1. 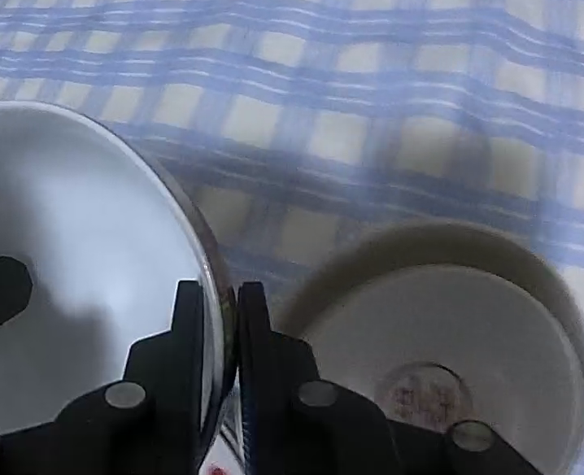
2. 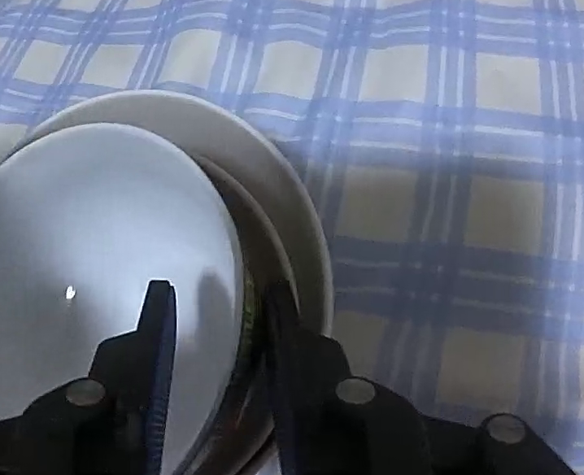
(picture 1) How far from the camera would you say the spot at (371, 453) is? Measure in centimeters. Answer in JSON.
{"estimate_cm": 6.9}
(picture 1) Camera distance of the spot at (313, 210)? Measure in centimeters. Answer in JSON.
{"estimate_cm": 25.7}
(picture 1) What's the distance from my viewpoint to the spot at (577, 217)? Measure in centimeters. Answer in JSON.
{"estimate_cm": 21.9}
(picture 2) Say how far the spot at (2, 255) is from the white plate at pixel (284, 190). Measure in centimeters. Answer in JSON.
{"estimate_cm": 9.3}
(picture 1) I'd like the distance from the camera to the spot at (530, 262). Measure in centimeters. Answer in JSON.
{"estimate_cm": 16.7}
